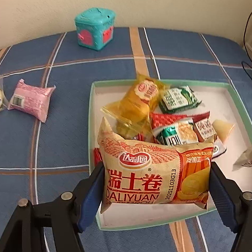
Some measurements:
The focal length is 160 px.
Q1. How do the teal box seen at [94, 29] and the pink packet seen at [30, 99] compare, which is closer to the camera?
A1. The pink packet.

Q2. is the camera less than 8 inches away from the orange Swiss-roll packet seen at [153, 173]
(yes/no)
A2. Yes.

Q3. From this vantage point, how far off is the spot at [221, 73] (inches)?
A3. Roughly 13.7 inches.

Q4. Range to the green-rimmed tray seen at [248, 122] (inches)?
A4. Roughly 9.9 inches.

